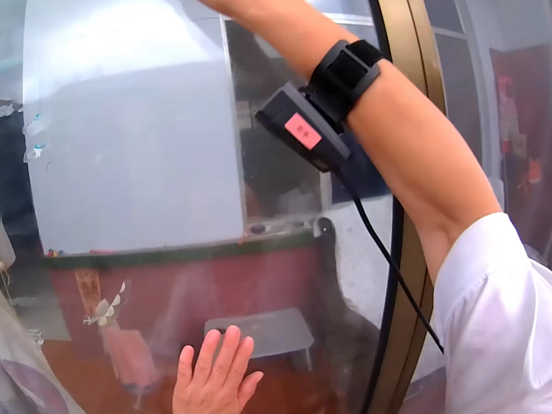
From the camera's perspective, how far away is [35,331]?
24.7 cm

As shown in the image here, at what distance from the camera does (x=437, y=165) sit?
0.171m

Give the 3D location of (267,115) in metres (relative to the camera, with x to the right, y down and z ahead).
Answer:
(-0.004, -0.061, 0.191)

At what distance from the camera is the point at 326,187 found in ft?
5.782

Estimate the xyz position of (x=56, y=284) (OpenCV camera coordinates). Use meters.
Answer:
(-1.546, 0.624, 1.672)

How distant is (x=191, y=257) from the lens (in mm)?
1397

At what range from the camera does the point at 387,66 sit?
7.01 inches

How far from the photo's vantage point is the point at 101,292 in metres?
1.490

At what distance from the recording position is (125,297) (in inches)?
10.38

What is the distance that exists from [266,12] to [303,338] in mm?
1546

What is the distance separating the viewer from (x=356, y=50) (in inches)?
6.81

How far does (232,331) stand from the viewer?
28.9 centimetres

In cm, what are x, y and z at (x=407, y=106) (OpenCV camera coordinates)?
(8.9, -6.2, 17.3)
